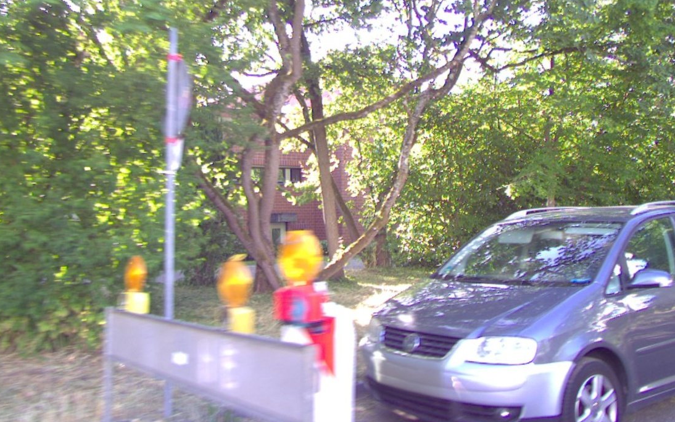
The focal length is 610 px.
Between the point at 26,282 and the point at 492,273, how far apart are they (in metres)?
4.06

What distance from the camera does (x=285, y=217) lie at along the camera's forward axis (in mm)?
26113

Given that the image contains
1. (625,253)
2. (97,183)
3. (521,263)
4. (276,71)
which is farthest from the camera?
(276,71)

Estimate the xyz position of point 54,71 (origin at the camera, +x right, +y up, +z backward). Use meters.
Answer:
(-2.50, 1.18, -5.20)

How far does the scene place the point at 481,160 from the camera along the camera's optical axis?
1698 centimetres

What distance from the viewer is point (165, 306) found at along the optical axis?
31.1ft

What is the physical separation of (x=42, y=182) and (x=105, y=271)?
1.10 metres

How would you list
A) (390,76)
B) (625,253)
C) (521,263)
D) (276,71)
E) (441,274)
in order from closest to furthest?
(625,253), (521,263), (441,274), (276,71), (390,76)

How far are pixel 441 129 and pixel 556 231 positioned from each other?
10347 mm

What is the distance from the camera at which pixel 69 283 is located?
18.5ft

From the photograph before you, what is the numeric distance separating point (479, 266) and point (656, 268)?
1283 mm

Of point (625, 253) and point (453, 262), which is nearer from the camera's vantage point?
point (625, 253)

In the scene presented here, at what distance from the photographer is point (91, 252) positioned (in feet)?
18.6

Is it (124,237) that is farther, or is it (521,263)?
(124,237)

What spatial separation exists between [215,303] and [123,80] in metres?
5.33

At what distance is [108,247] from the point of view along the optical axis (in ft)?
18.6

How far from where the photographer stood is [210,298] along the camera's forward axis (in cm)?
1015

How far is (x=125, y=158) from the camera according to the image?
5.91m

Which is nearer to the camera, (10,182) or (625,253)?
(625,253)

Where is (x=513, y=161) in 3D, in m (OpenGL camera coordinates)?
(4.73, 1.29, -17.11)

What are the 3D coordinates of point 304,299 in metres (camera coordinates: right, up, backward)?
(-0.52, -1.33, -9.57)

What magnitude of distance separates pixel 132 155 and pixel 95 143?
1.31 feet

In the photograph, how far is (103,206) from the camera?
6442 mm
